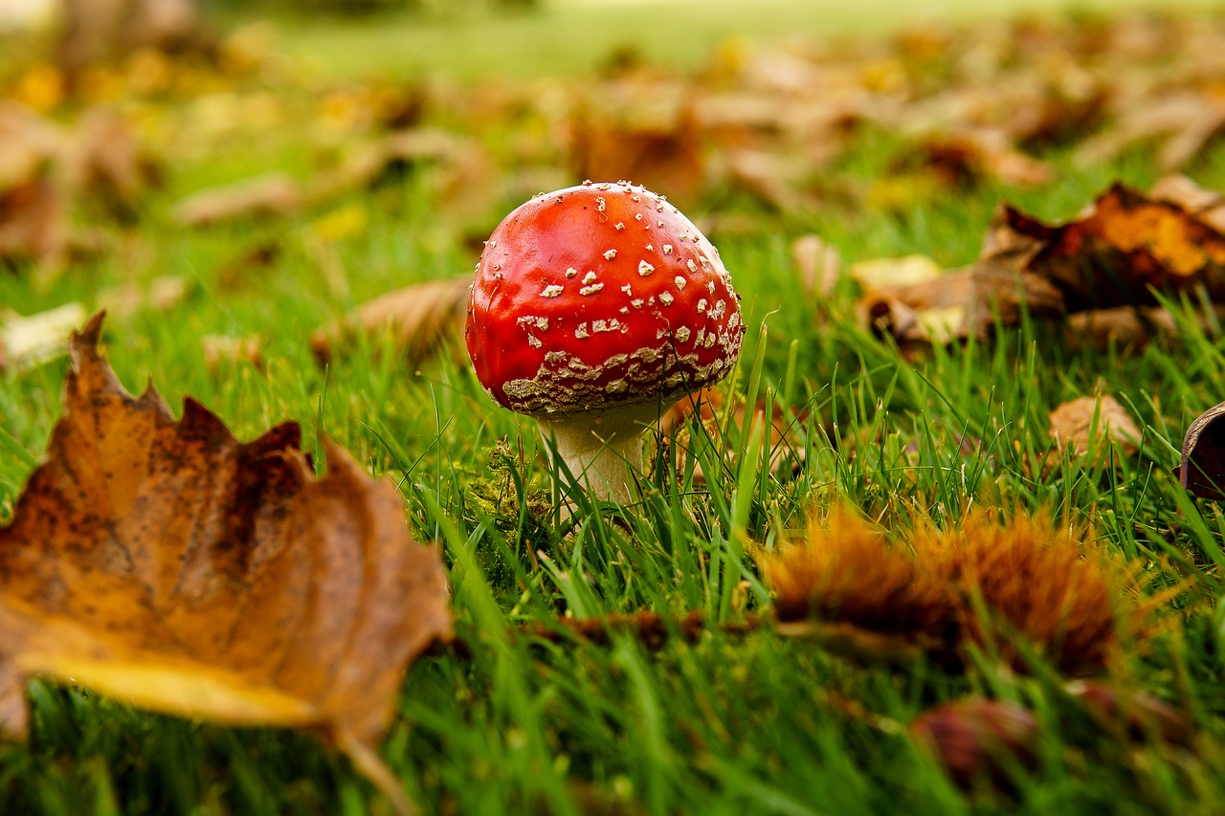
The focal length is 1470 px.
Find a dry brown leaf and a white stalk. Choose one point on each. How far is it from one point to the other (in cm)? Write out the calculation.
Dry brown leaf: at (403, 319), depth ≈ 48.1 cm
White stalk: at (603, 448), depth ≈ 35.4 cm
Gap in the image plane ≈ 7.6 cm
Depth gap = 48.1 - 35.4 = 12.7 cm
Distance = √(gap in the image plane² + depth gap²) = √(7.6² + 12.7²) = 14.8 cm
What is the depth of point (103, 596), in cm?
28.2
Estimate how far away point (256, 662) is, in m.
0.270
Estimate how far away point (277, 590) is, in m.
0.281
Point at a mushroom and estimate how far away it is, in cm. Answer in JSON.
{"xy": [600, 321], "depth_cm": 33.0}
